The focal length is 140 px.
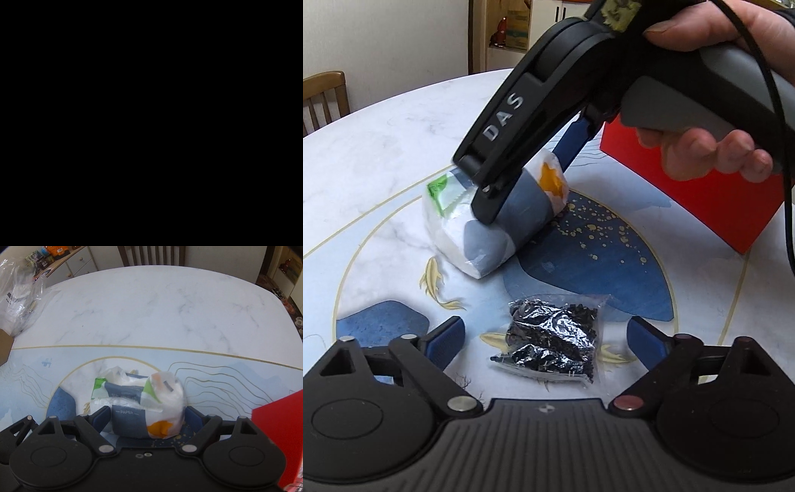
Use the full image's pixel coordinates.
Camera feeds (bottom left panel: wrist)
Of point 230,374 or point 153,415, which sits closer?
point 153,415

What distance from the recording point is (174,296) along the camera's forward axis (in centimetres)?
26.0

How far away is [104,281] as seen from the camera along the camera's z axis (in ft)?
1.055

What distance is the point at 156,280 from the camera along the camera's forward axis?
291 mm

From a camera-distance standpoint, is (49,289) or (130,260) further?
(130,260)

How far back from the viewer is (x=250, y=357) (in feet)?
0.634

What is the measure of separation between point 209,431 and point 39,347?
372 mm

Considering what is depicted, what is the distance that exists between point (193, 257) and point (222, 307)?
0.830 m

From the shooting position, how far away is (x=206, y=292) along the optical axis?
0.850ft

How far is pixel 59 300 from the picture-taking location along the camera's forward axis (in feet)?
1.081

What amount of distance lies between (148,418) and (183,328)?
0.555 feet

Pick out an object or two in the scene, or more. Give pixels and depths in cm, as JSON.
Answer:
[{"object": "marble table", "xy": [151, 312], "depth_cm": 24.9}, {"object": "paper tissue pack", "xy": [140, 403], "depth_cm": 12.5}]

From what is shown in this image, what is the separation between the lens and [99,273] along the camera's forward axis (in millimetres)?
351

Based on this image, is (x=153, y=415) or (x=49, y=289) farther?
(x=49, y=289)

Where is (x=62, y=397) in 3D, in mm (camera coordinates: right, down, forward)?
(-147, 38, 207)

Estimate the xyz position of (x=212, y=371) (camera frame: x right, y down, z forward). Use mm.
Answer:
(93, -6, 194)

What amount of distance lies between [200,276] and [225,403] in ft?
1.063

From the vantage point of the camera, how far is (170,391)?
0.135m
